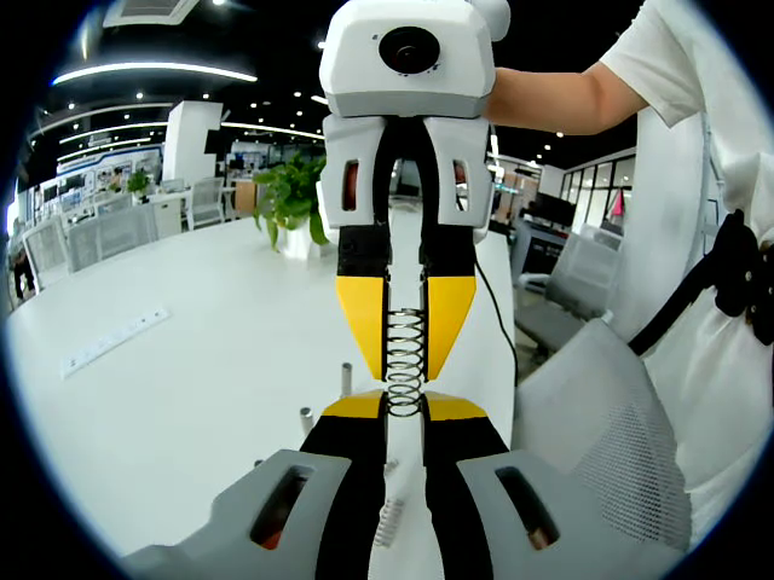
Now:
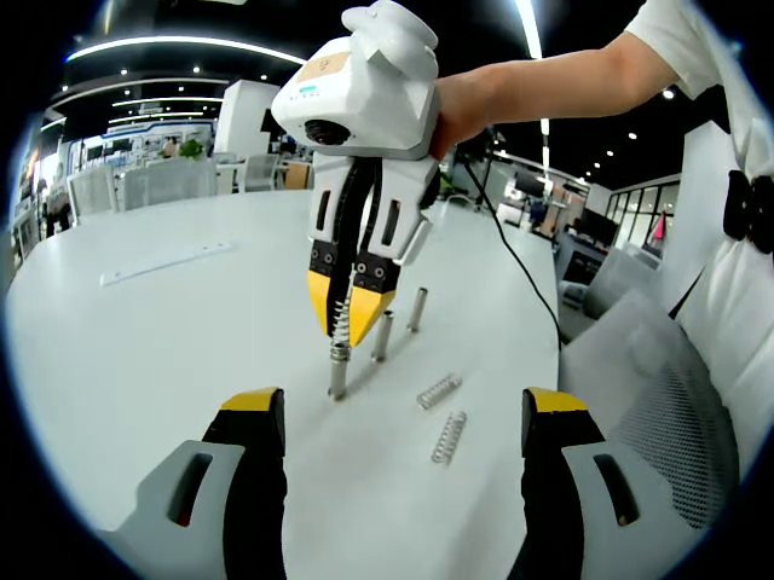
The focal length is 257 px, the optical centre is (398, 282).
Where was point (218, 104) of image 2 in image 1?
[163, 128]
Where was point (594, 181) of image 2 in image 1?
[546, 163]
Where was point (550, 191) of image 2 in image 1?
[502, 178]
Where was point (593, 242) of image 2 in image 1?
[550, 225]
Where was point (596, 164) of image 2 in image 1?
[547, 147]
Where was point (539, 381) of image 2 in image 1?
hidden
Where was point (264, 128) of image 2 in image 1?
[207, 150]
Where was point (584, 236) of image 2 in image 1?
[540, 220]
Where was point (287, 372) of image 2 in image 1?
[231, 468]
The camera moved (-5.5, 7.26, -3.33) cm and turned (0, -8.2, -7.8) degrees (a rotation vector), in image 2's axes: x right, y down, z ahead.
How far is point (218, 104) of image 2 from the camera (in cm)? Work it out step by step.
In image 1: (163, 128)
Lens distortion: too large to triangulate
Depth by eye ≈ 366.7 cm
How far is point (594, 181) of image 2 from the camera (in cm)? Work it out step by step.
In image 1: (546, 163)
Lens distortion: too large to triangulate
Depth by eye ≈ 456.2 cm
